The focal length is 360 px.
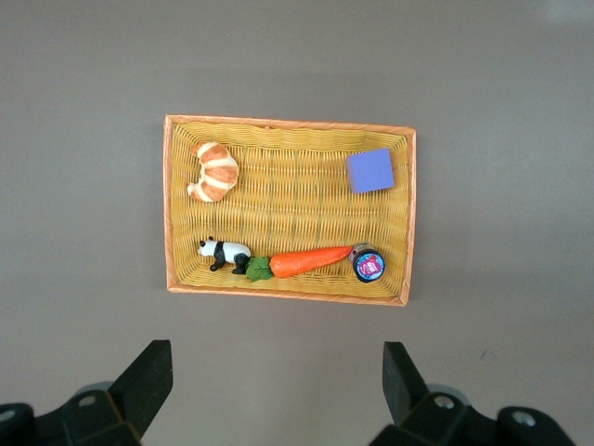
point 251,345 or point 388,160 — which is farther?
point 251,345

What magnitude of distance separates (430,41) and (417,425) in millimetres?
653

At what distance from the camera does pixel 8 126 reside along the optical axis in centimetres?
62.7

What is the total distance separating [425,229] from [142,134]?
522 mm

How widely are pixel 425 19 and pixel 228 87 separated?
0.351 meters

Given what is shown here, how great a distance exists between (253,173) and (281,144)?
0.070 metres

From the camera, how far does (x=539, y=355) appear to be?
2.120ft

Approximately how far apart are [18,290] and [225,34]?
0.591 m

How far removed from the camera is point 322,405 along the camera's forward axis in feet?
2.170

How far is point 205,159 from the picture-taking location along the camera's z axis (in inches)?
22.86

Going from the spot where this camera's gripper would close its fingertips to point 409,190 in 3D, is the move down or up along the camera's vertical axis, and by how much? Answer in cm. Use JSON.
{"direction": "up", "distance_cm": 11.9}

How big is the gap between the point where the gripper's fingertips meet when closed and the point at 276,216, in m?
0.473

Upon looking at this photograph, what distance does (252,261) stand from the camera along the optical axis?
2.011 feet

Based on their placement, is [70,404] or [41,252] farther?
[41,252]

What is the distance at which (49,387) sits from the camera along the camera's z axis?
669 mm

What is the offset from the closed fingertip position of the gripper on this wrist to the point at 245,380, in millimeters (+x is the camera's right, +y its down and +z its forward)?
(-90, 220, 496)

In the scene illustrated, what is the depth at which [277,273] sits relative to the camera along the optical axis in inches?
24.08

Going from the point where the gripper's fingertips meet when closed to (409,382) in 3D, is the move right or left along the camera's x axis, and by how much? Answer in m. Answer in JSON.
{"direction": "right", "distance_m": 0.046}

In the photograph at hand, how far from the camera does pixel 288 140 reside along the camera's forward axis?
0.596m

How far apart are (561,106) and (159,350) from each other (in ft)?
2.395

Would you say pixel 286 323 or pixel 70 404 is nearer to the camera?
pixel 70 404

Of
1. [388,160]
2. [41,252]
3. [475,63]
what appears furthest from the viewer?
[41,252]

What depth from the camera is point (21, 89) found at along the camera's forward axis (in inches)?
24.43

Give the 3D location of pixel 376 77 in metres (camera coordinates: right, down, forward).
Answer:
(0.130, -0.253, 0.608)

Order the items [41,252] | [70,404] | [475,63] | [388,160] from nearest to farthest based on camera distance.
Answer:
[70,404], [388,160], [475,63], [41,252]

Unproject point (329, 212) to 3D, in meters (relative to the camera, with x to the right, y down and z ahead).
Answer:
(0.052, -0.025, 0.626)

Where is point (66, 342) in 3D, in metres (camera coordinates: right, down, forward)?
(-0.433, 0.214, 0.660)
